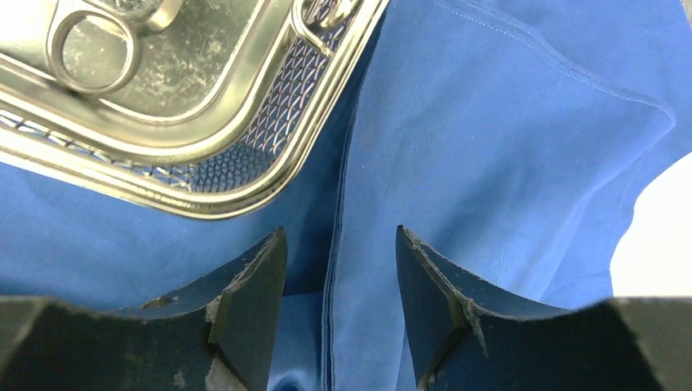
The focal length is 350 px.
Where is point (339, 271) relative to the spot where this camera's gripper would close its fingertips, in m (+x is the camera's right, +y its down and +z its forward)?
(-0.001, 0.021, 0.030)

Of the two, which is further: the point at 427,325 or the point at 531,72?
the point at 531,72

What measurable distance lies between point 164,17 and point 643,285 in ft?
1.521

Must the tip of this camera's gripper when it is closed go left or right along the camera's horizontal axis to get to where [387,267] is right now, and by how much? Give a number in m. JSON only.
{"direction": "right", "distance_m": 0.025}

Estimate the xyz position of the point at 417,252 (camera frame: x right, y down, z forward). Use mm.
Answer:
(23, 18, 112)

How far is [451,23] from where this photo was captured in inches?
7.19

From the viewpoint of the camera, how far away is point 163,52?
5.13 inches

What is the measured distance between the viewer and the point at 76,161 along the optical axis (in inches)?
3.07

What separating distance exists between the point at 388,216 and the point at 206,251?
93mm

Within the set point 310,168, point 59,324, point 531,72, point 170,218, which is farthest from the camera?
point 531,72

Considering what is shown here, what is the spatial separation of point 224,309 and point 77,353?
35 mm

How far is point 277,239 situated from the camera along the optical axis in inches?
5.03

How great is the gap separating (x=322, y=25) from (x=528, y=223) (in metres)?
0.174

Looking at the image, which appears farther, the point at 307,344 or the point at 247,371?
the point at 307,344

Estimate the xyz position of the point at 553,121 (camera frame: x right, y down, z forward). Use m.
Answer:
(0.125, -0.045, 0.208)

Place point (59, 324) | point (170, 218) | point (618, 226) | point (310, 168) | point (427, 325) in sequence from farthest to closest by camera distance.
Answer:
point (618, 226) > point (310, 168) > point (170, 218) > point (427, 325) > point (59, 324)

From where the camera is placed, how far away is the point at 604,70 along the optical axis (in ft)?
0.870

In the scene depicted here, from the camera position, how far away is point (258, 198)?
0.324ft

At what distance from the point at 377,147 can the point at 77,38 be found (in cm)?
12.9

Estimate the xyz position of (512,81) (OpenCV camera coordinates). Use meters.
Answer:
(0.096, -0.066, 0.200)

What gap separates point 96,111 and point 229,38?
0.055m

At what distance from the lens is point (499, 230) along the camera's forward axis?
0.682 feet

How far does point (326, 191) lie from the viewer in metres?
0.184

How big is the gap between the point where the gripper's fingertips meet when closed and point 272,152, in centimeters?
5.8

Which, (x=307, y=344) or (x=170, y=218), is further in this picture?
(x=307, y=344)

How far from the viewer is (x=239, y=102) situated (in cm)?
13.8

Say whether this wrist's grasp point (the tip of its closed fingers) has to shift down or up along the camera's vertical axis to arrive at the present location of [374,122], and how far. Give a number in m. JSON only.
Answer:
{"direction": "up", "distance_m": 0.054}
